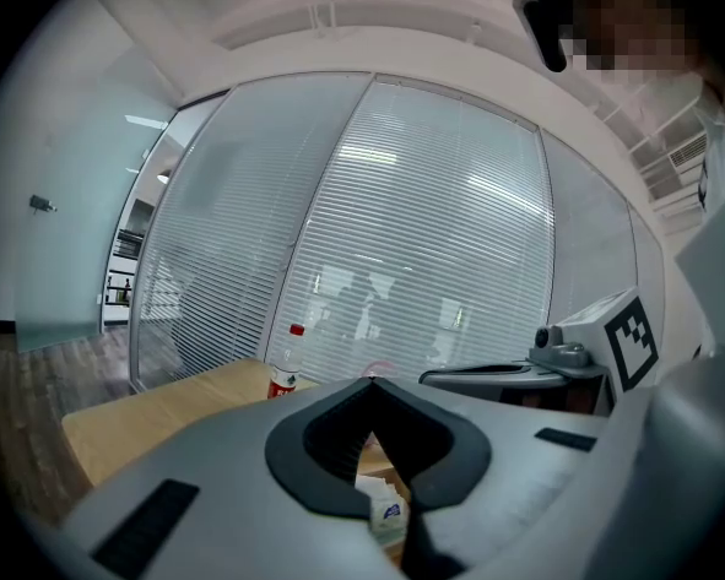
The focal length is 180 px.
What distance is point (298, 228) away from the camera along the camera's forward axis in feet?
2.164

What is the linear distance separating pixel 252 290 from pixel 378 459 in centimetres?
69.4

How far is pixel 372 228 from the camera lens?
2.171ft

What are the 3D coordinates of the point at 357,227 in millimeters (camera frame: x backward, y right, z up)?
(-666, -19, 233)

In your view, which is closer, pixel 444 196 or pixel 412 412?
pixel 412 412

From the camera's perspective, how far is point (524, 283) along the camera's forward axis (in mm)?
605

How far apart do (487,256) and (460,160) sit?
461mm

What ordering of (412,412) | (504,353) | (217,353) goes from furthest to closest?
(217,353)
(504,353)
(412,412)

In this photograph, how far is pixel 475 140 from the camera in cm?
66.7

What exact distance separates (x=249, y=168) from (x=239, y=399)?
3.115 feet

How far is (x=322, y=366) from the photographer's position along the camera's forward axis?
25.22 inches

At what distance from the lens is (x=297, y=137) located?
0.715 meters

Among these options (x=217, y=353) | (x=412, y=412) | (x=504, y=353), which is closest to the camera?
(x=412, y=412)

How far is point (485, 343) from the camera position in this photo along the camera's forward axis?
1.973ft

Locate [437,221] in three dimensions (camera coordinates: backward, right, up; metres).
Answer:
(-0.648, 0.284, 0.264)

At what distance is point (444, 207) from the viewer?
65.0 cm

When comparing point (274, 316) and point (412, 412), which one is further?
point (274, 316)

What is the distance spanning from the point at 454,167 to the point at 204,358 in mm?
1404

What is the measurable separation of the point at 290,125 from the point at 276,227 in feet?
1.937

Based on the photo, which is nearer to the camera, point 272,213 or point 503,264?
point 503,264

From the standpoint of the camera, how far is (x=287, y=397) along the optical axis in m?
0.085

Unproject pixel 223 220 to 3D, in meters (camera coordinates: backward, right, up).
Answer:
(-0.709, -0.635, 0.318)

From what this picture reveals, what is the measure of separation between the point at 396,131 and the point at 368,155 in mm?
204
